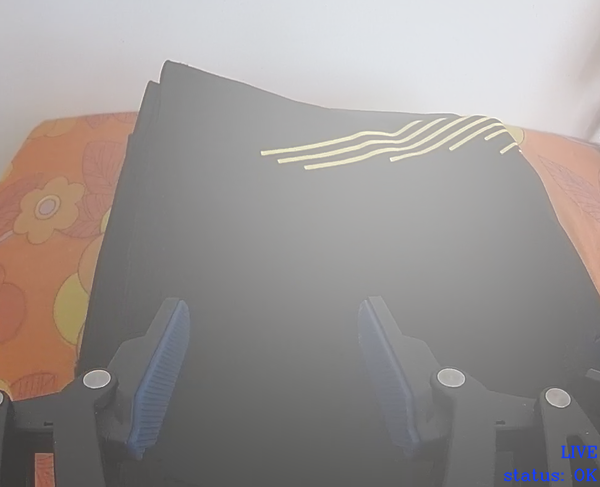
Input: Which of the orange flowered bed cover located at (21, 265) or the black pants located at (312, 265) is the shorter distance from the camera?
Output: the black pants
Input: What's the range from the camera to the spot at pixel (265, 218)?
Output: 6.5 inches
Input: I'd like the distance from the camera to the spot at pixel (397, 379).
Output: 3.2 inches
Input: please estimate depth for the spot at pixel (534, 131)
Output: 12.1 inches
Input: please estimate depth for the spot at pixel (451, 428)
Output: 2.5 inches
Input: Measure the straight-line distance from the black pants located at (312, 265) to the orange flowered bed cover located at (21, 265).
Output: 7.3 inches
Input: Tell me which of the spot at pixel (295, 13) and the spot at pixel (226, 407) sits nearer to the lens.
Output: the spot at pixel (226, 407)
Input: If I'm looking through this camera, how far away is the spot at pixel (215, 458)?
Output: 4.4 inches
